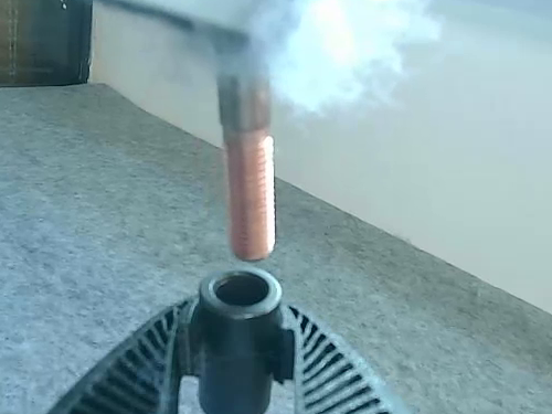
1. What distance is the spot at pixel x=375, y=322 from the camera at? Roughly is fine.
I'd say 0.37 meters.
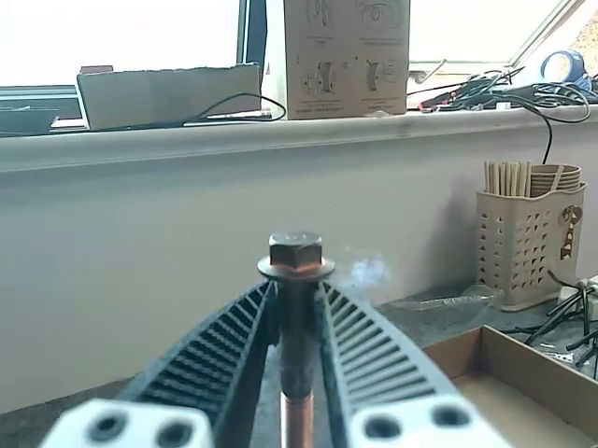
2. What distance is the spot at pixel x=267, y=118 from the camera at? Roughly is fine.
I'd say 0.50 meters.
